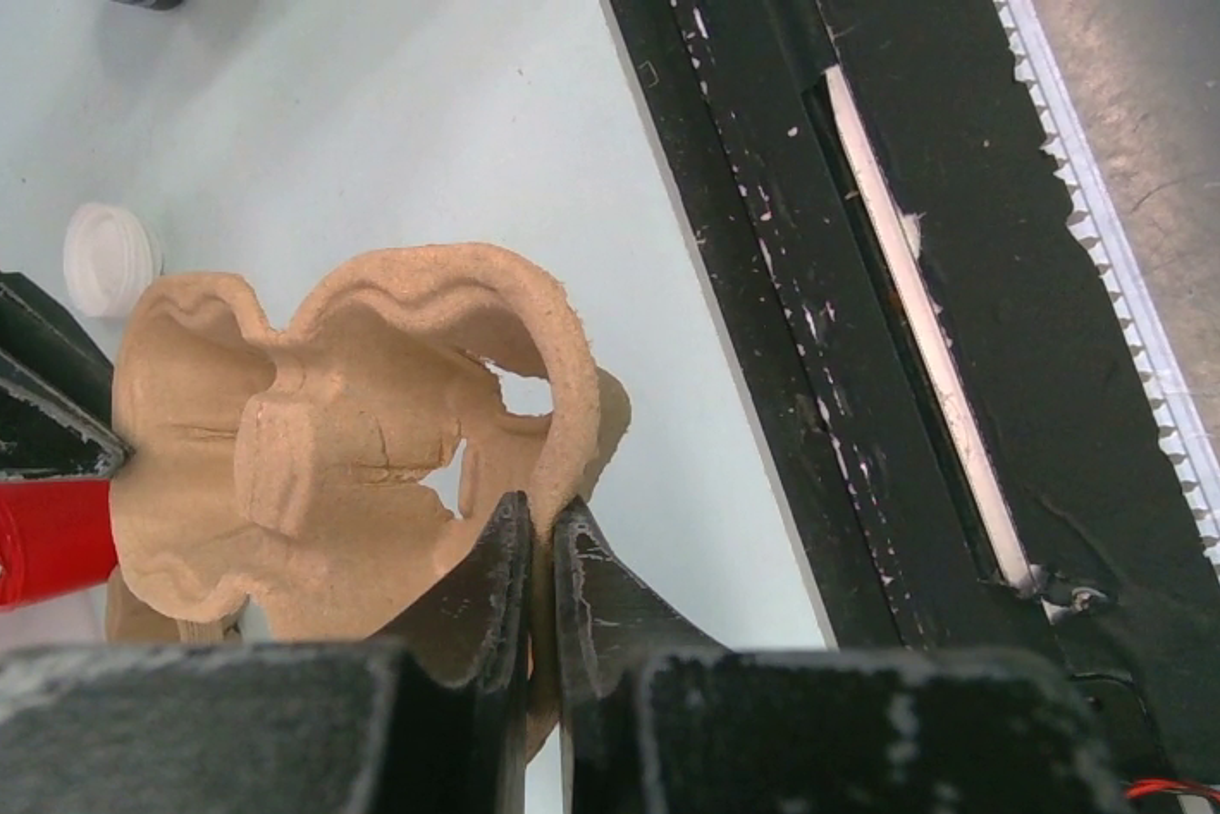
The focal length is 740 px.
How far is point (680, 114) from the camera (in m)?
0.366
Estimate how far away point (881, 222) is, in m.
0.321
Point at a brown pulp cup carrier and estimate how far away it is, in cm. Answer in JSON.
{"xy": [288, 425], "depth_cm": 18.4}
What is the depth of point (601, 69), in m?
0.385
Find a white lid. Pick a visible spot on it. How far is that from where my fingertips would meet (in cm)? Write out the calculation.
Where the fingertips would meet: pixel (544, 504), depth ≈ 14.9 cm
White lid: pixel (110, 248), depth ≈ 59.8 cm
Ahead = object depth - fingertip depth = 59.8 - 14.9 = 44.9 cm
Right of the fingertips ≈ -35.8 cm
Down from the fingertips ≈ -15.4 cm
Straight-line distance = √(ahead² + right² + down²) = √(44.9² + (-35.8)² + (-15.4)²) = 59.5 cm
